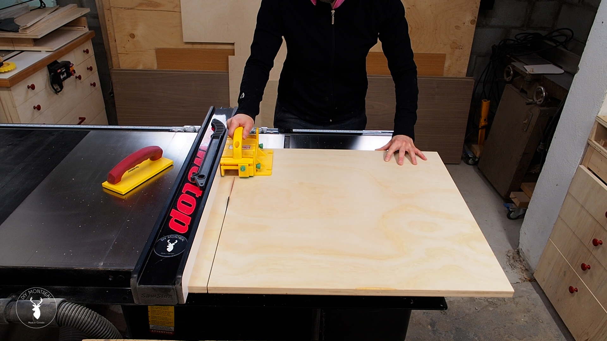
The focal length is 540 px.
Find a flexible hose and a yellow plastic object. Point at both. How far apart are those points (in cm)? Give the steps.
Flexible hose: pixel (86, 321), depth ≈ 132.7 cm
Yellow plastic object: pixel (139, 175), depth ≈ 163.4 cm
Difference across the image ≈ 36.0 cm
Depth difference = 163.4 − 132.7 = 30.7 cm
Straight-line distance = √(difference across the image² + depth difference²) = √(36.0² + 30.7²) = 47.3 cm
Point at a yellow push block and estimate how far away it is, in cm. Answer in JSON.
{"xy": [246, 156], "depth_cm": 175.7}
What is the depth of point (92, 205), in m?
1.524
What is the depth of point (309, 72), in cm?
217.8
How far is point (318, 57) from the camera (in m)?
2.114
